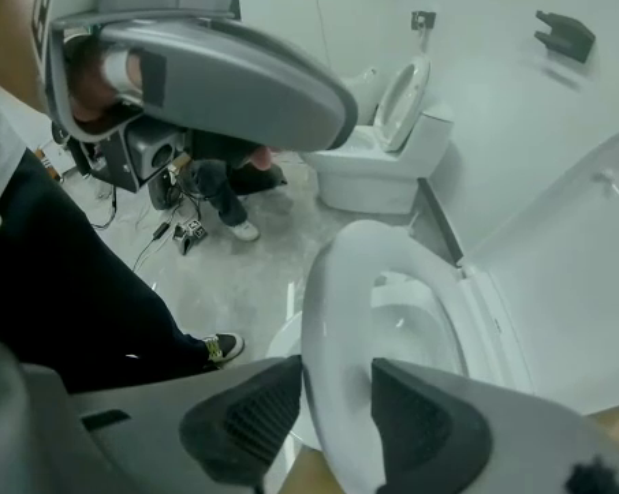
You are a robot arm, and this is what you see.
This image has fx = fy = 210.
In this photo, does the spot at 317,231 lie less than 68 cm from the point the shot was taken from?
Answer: no
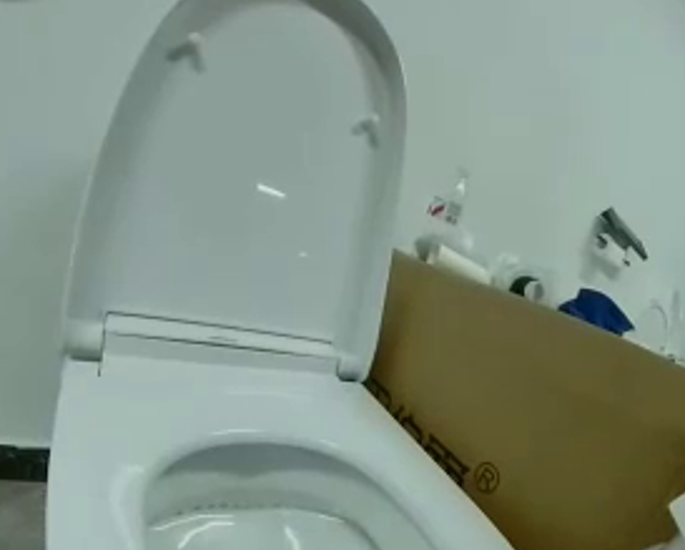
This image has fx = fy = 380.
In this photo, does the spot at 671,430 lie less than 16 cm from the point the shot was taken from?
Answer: no
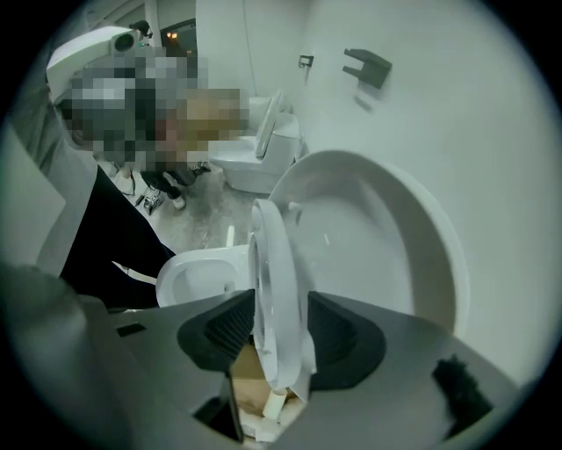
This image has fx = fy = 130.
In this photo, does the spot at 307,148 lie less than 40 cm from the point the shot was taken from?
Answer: no
